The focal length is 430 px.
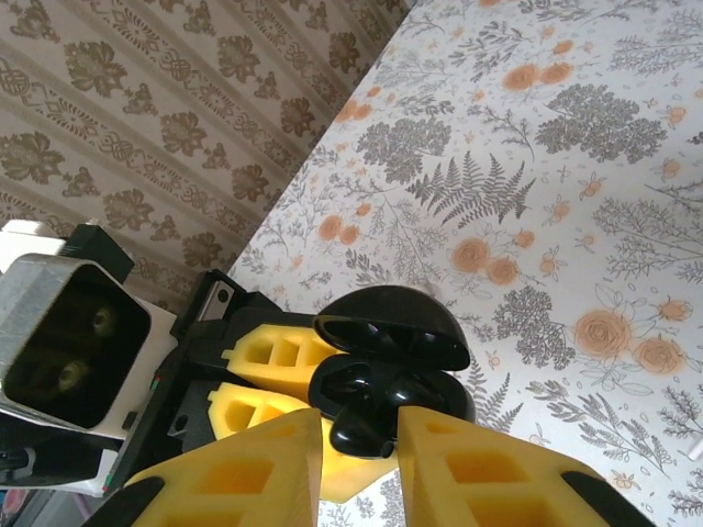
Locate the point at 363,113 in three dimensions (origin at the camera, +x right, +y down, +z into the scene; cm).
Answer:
(1.3, -23.3, 66.8)

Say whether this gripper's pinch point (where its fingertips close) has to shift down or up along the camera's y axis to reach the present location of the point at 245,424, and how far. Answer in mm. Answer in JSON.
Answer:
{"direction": "down", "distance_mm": 19}

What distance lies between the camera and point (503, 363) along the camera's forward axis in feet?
1.28

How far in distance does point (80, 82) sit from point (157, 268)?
0.947ft

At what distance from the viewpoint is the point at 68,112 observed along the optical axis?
54.7cm

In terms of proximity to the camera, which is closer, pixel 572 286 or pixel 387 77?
pixel 572 286

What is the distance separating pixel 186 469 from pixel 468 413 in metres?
0.07

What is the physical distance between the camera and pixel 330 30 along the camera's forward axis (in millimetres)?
718

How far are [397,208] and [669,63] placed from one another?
314mm

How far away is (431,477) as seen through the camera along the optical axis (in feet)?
0.20

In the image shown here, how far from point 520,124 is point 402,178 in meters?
0.15

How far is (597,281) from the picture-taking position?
37.5 centimetres

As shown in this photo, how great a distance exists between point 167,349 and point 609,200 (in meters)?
0.40

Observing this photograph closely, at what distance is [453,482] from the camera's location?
0.200 feet

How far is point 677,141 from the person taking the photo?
38.5cm

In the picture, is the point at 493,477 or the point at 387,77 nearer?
the point at 493,477

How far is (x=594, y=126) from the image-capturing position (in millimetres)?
436

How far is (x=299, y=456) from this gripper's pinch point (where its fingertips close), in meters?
0.03

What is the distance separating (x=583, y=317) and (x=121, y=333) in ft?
1.18

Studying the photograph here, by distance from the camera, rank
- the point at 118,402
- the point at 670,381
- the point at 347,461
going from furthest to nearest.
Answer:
the point at 670,381 → the point at 118,402 → the point at 347,461

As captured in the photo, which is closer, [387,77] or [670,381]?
[670,381]

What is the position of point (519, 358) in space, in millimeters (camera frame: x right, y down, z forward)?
(148, 86, 386)

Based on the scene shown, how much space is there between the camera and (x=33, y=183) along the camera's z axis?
55.4 cm

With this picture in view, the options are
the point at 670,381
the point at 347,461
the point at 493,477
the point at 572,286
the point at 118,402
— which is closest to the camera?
the point at 493,477

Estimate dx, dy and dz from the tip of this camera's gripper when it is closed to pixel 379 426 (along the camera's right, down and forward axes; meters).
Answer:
(0.005, 0.007, 0.019)

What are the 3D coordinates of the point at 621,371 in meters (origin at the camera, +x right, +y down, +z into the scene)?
(0.211, 0.086, 0.337)

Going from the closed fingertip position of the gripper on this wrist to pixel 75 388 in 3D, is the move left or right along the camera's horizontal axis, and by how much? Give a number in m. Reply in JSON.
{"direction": "left", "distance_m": 0.082}
